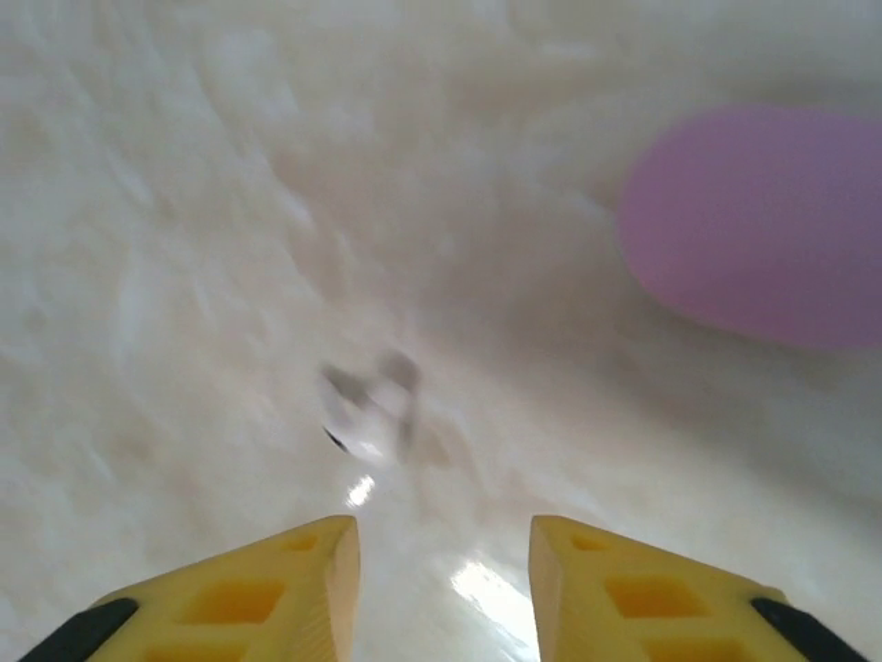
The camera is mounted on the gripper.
In normalised coordinates running from -1 at the left edge to +1 at the right edge, is the purple case at pixel (760, 229)'s horizontal coordinate positive or negative?
a. negative b. positive
=> b. positive
Cropping away the half of the image with the purple case at pixel (760, 229), which half would be kept, right or left?
a. left b. right
=> a. left
